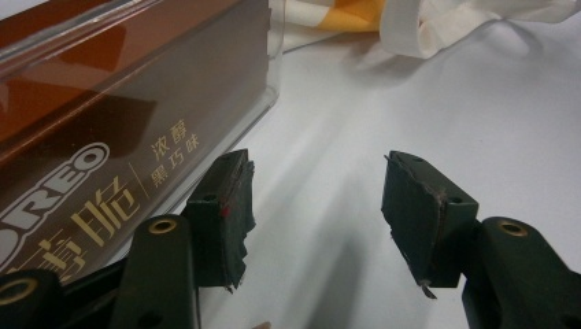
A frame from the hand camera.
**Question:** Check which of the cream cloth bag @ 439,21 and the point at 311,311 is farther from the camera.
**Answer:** The cream cloth bag @ 439,21

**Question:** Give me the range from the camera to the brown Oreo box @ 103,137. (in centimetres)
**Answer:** Roughly 7.9 centimetres

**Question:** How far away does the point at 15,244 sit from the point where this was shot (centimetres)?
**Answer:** Roughly 6.8 centimetres

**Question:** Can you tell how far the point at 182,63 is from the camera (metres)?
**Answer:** Roughly 0.095 metres

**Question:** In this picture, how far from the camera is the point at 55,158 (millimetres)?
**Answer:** Roughly 69 millimetres

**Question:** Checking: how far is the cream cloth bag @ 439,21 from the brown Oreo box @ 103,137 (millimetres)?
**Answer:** Roughly 221 millimetres

